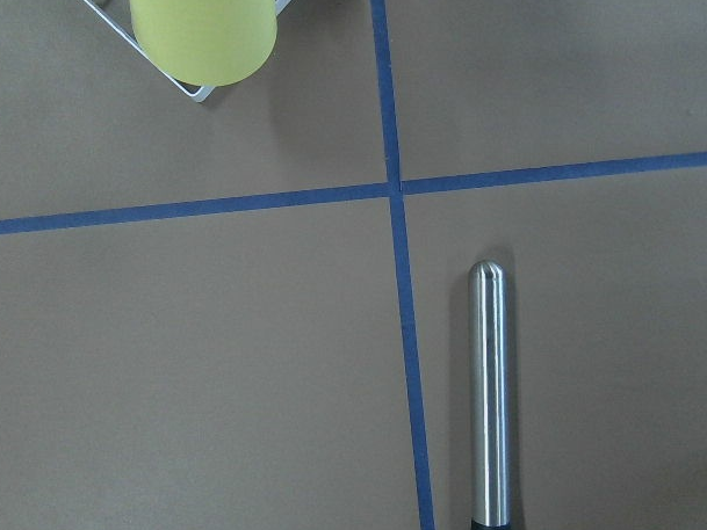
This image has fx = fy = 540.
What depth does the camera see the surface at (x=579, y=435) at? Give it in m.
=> 0.372 metres
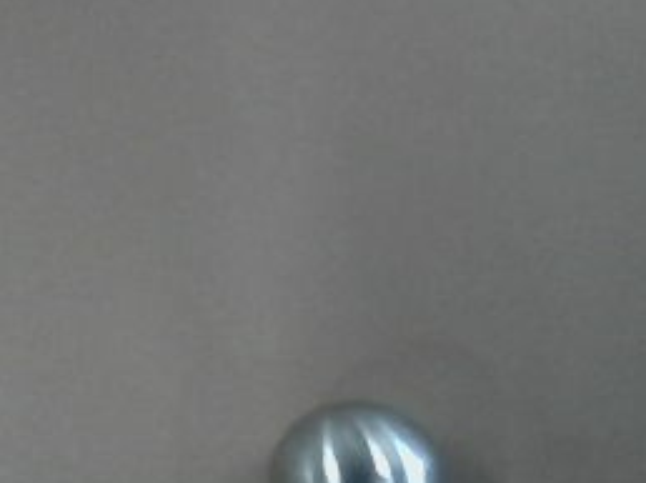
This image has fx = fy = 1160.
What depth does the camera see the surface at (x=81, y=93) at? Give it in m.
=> 0.173 metres
